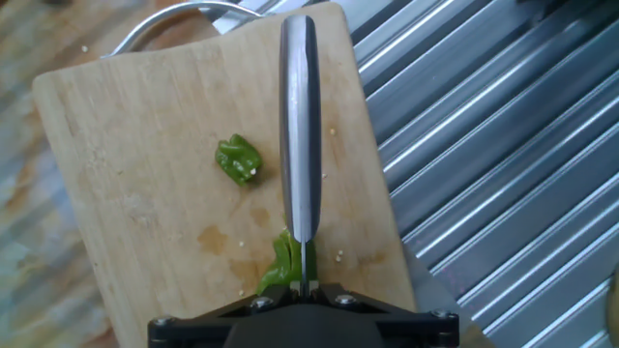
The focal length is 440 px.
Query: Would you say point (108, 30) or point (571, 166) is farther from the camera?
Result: Point (571, 166)
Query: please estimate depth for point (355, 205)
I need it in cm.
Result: 35.1cm
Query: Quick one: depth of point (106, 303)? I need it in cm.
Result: 33.8cm
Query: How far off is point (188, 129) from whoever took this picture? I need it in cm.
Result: 32.9cm
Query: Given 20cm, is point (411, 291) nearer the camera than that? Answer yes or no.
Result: No
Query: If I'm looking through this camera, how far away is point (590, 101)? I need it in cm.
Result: 38.3cm
